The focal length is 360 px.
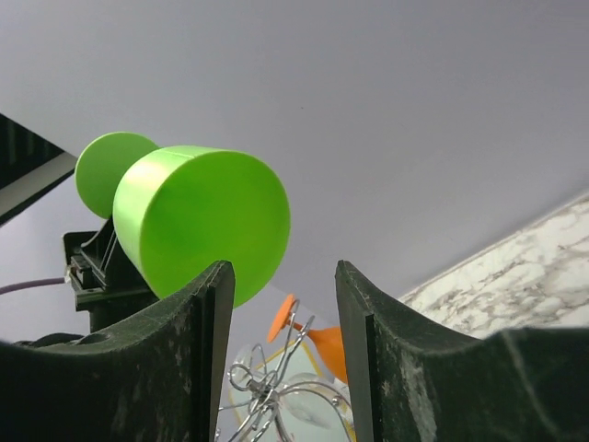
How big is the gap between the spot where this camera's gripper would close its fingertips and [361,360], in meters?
0.065

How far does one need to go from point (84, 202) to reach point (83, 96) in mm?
740

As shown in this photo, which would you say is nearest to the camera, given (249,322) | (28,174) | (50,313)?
(50,313)

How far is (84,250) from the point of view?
317 mm

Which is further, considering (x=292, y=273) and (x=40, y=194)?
(x=40, y=194)

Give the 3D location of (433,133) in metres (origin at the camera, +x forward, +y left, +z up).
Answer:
(0.655, -0.247, 0.165)

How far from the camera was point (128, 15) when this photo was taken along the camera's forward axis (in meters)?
0.682

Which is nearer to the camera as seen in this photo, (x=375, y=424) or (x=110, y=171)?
(x=375, y=424)

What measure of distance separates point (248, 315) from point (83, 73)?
2.404 feet

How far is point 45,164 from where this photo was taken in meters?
2.855

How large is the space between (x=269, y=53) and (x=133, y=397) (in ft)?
2.235

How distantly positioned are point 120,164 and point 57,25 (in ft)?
2.281

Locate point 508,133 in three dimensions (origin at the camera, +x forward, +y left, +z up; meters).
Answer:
(0.612, -0.362, 0.155)

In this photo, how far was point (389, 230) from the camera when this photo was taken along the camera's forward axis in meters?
0.837

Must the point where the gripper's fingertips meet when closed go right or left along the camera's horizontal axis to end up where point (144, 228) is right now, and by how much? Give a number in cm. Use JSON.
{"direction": "left", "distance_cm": 6.3}

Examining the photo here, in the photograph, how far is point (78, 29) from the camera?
740 millimetres

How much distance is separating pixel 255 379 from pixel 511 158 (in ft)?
1.862

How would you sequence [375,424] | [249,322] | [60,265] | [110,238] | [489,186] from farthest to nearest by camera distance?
1. [249,322]
2. [60,265]
3. [489,186]
4. [110,238]
5. [375,424]

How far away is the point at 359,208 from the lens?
0.822 m

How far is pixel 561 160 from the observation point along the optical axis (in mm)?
612

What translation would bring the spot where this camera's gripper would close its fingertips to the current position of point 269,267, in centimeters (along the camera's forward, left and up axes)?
(5.8, 1.0, -0.6)

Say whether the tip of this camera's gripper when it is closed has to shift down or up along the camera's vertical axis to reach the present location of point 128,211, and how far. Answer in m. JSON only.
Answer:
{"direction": "up", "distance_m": 0.026}

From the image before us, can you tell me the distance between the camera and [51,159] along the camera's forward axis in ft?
9.548

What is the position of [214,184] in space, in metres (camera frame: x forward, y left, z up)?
(0.180, 0.041, 0.019)

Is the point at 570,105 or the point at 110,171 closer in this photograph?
the point at 110,171

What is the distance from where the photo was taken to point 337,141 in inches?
28.65

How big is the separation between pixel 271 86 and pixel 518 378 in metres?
0.719
